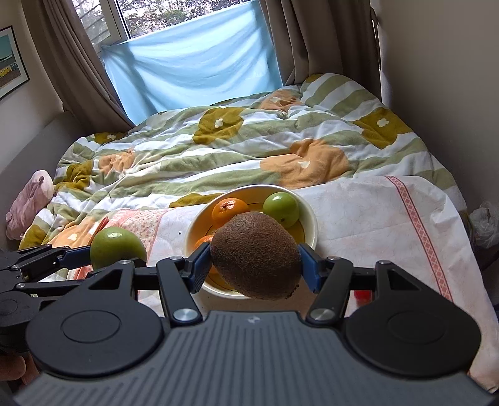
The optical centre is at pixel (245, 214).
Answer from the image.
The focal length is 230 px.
<question>xyz of the kiwi relative to the camera, in millimetres, axes x right, y up, z backward.</question>
<answer>(2, -32, -116)</answer>
